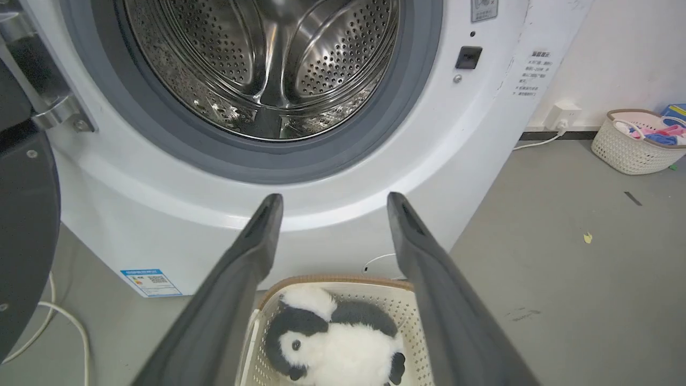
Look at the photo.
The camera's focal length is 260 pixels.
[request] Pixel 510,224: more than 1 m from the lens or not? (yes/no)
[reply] No.
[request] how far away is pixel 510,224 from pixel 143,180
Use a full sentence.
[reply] Going straight from pixel 143,180 to pixel 510,224 covers 0.842 m.
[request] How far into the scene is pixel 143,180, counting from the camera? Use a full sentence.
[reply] By my estimate, pixel 143,180 is 0.332 m from the camera.
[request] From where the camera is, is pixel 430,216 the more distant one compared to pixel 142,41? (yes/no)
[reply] Yes.
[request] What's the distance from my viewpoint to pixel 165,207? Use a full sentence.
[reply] Pixel 165,207 sits 0.351 m from the camera.
